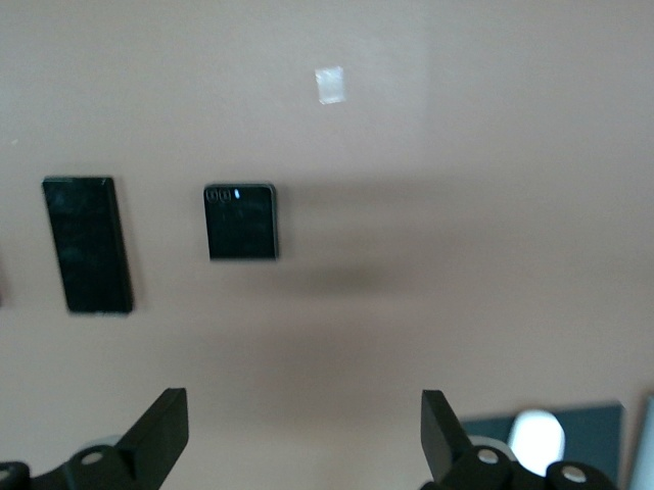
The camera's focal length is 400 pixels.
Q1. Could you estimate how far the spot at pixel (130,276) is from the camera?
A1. The depth of the spot at pixel (130,276) is 44.8 cm.

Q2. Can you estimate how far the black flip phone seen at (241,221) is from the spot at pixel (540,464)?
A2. The real-world distance between the spot at pixel (540,464) and the black flip phone seen at (241,221) is approximately 47.1 cm.

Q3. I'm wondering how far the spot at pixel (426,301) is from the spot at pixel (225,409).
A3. The distance separating the spot at pixel (225,409) and the spot at pixel (426,301) is roughly 28.8 cm.

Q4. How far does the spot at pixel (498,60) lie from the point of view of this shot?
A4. The spot at pixel (498,60) lies at roughly 36.5 cm from the camera.

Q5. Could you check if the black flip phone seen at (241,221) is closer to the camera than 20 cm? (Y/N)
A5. N

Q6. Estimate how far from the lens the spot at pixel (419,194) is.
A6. In camera coordinates, the spot at pixel (419,194) has a depth of 40.9 cm.

